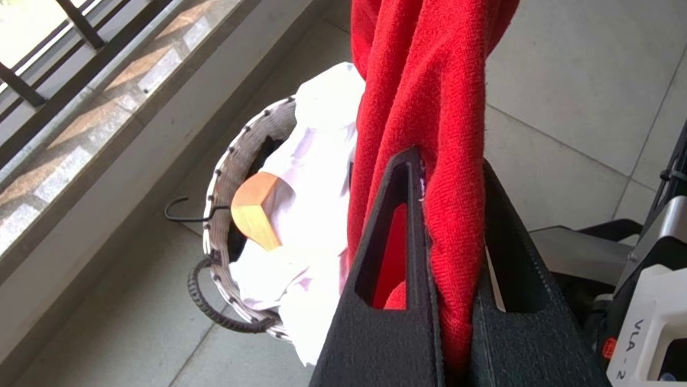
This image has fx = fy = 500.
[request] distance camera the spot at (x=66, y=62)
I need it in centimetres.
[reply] Its depth is about 84.6 cm.
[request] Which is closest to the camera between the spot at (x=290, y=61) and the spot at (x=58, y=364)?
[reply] The spot at (x=58, y=364) is nearer the lens.
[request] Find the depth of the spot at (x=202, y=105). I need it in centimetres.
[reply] 104.3 cm from the camera.
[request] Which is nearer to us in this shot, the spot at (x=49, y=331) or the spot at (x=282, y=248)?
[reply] Should be the spot at (x=282, y=248).
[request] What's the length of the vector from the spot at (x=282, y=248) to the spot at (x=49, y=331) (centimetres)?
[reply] ~59.3 cm
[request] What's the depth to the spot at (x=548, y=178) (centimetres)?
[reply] Approximately 107.9 cm.
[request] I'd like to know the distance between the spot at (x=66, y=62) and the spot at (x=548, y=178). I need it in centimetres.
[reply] Close to 95.5 cm.
